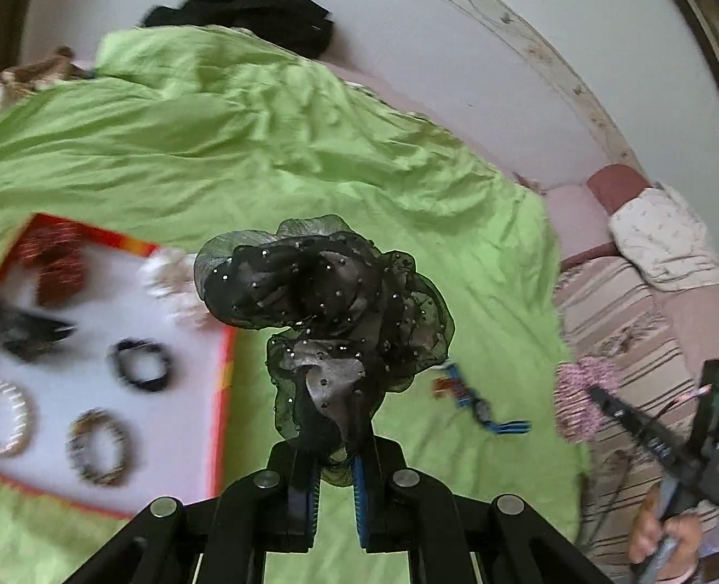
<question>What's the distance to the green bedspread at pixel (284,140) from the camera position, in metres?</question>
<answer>~0.539 m</answer>
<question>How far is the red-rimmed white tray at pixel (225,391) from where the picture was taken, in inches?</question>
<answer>~10.5 in</answer>
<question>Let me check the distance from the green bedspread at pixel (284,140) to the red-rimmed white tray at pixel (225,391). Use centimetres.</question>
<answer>~44.6 cm</answer>
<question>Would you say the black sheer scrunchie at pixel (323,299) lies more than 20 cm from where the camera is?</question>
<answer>no</answer>
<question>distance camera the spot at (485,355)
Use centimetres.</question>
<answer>~56.3 cm</answer>
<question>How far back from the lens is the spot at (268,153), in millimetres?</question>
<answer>~541 mm</answer>
